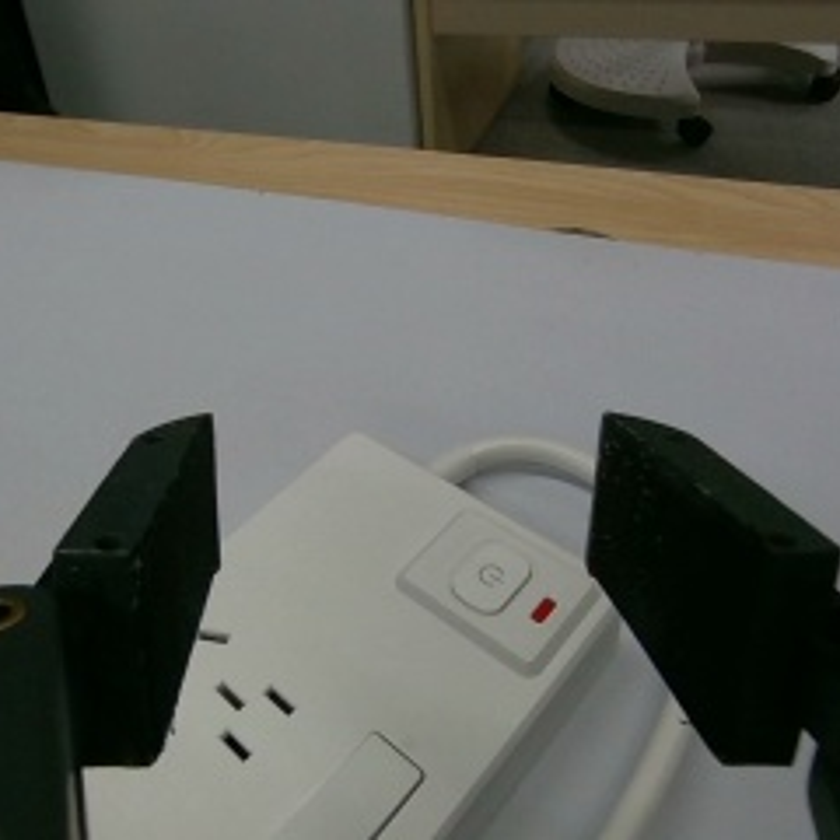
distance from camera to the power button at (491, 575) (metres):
0.173
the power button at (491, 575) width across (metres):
0.016
